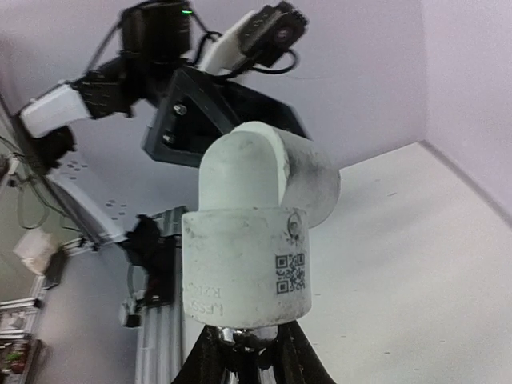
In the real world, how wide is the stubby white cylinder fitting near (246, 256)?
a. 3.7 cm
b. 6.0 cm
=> a
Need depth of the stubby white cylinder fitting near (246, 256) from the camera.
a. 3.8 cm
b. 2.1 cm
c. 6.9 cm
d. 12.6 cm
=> c
